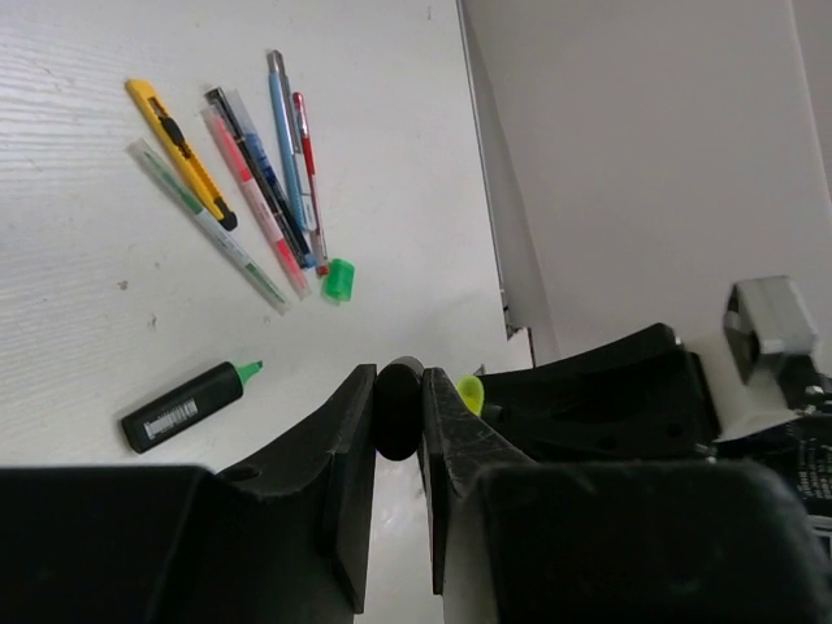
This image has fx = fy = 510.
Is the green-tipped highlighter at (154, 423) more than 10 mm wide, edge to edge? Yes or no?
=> Yes.
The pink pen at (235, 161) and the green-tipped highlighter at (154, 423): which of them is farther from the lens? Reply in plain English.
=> The pink pen, by depth.
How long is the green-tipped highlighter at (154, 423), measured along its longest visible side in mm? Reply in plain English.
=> About 98 mm, I think.
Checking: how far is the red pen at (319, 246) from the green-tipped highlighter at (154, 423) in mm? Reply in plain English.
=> Around 195 mm.
